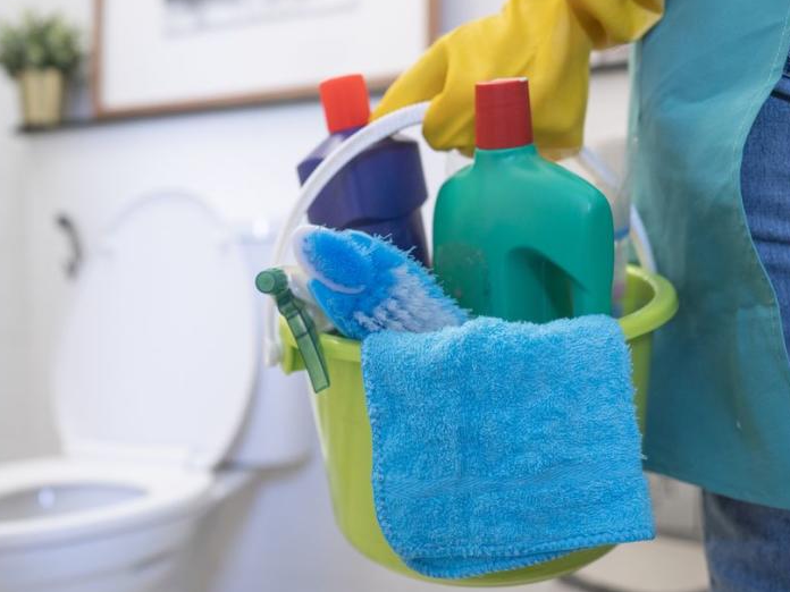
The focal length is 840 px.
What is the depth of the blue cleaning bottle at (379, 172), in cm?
58.0
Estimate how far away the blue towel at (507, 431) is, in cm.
44.2
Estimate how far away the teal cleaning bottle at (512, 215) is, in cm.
49.5
